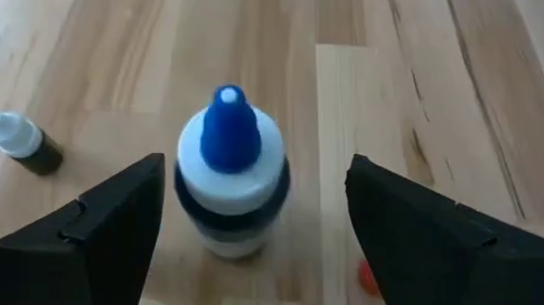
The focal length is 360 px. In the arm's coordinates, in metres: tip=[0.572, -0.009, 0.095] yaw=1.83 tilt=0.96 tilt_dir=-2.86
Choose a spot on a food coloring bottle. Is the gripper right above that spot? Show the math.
Food coloring bottle: pixel (231, 181)
Where the gripper would land: (262, 174)
Offset right in the picture ≈ -0.008 m
Offset up in the picture ≈ -0.010 m
Picture right, in the arm's axes = (cos(yaw), sin(yaw)) = (cos(1.83), sin(1.83)) = (-0.256, 0.967)
Picture up, in the arm's axes = (-sin(yaw), cos(yaw)) = (-0.967, -0.256)
Move = offset right × picture right + offset up × picture up = -0.008 × (-0.256, 0.967) + (-0.010) × (-0.967, -0.256) = (0.012, -0.005) m
Goal = tip + move = (0.572, -0.009) + (0.012, -0.005) = (0.584, -0.014) m
Distance to move = √(0.012² + (-0.005)²) = 0.013 m
Lined up (within 0.02 m)? 0.013 < 0.02, so yes
